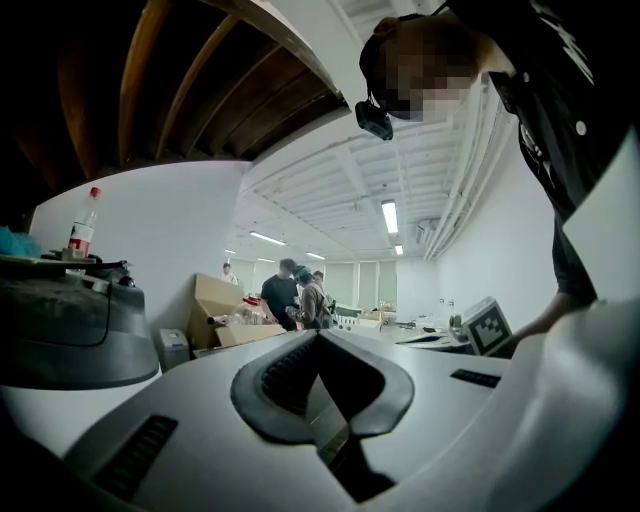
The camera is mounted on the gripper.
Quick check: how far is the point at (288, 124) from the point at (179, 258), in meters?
Somewhere around 1.576 m.

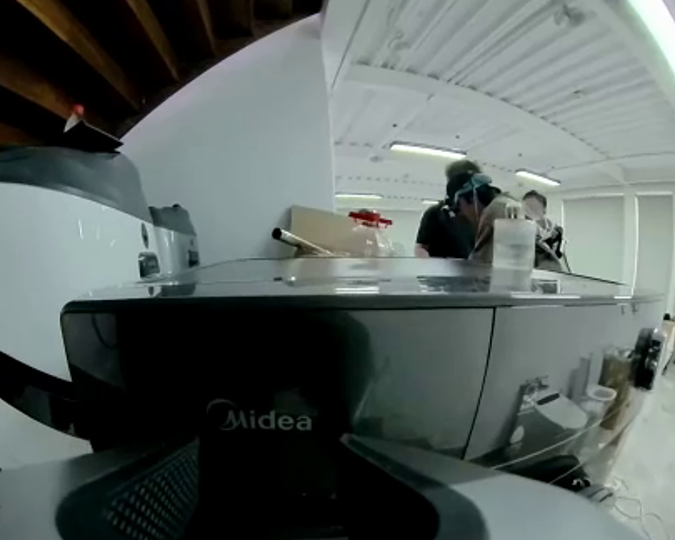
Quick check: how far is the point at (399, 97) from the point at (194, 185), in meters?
Somewhere around 2.622 m.

